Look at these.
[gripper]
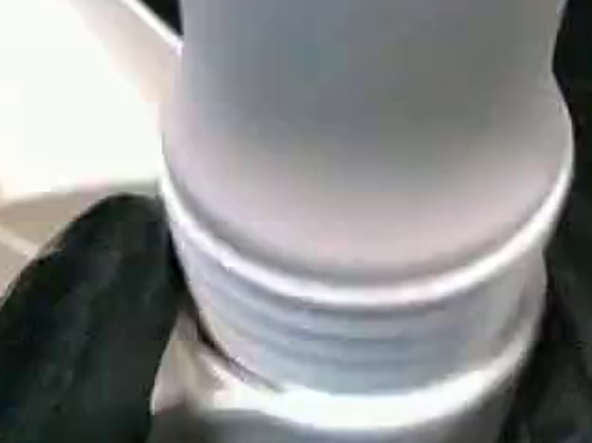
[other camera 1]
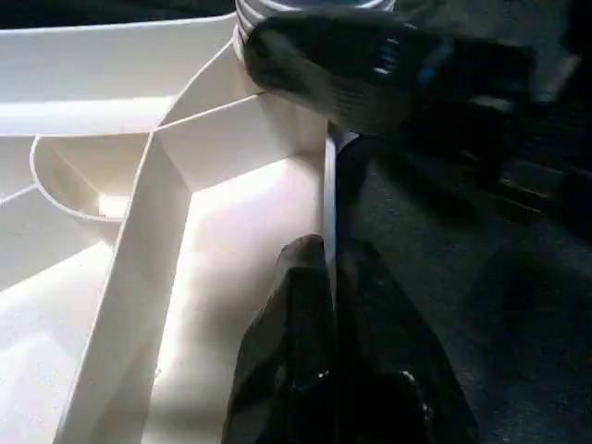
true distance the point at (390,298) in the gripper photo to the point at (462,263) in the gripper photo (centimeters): 0.8
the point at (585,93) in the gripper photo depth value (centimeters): 20.1
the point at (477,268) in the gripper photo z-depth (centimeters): 7.0
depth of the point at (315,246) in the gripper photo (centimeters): 6.8
